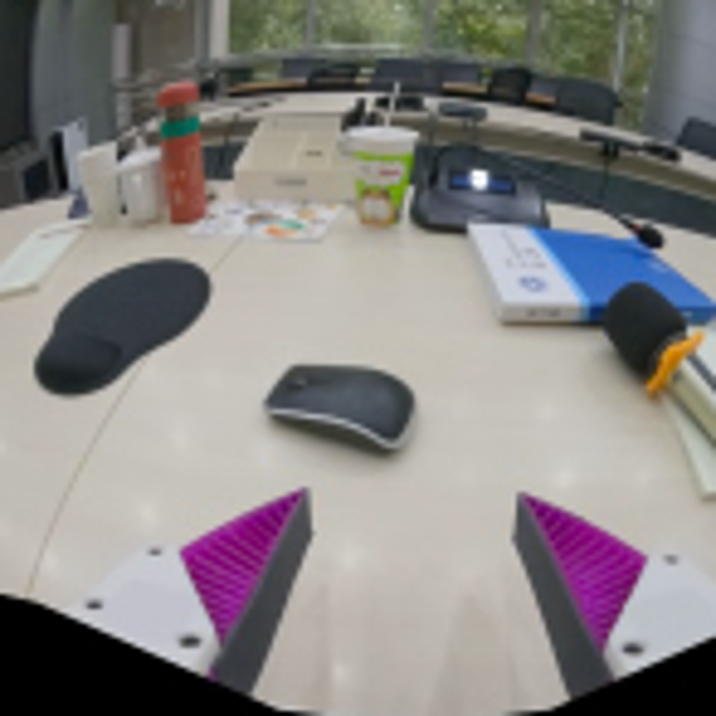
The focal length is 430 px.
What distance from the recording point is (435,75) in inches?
85.11

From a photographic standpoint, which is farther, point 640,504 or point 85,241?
point 85,241

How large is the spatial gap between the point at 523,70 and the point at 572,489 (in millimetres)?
2925

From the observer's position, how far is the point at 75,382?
33.1 cm

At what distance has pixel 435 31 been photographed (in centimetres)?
389.3

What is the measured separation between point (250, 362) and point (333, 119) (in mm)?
533

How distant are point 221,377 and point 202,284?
0.160 metres

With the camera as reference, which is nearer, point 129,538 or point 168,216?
point 129,538

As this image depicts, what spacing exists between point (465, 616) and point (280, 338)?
277 millimetres

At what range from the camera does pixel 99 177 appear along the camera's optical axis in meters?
0.570

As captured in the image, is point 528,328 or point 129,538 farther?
point 528,328

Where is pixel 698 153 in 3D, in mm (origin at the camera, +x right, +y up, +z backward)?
(2632, 1618, -2240)

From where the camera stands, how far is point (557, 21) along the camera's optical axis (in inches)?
138.99

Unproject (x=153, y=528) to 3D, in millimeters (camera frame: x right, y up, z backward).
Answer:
(-136, -110, -237)

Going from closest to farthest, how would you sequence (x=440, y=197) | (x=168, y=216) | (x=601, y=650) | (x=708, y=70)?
(x=601, y=650) → (x=440, y=197) → (x=168, y=216) → (x=708, y=70)

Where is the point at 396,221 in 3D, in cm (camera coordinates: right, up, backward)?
(5.0, 18.5, -55.9)

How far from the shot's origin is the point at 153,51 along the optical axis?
3940mm

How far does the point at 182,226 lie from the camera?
0.603 m

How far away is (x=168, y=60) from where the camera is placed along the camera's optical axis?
13.288ft

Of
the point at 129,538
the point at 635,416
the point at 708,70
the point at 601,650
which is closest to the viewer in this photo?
the point at 601,650

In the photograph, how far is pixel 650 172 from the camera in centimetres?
137.1

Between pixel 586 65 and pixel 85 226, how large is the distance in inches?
226.13

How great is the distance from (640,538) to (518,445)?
114mm
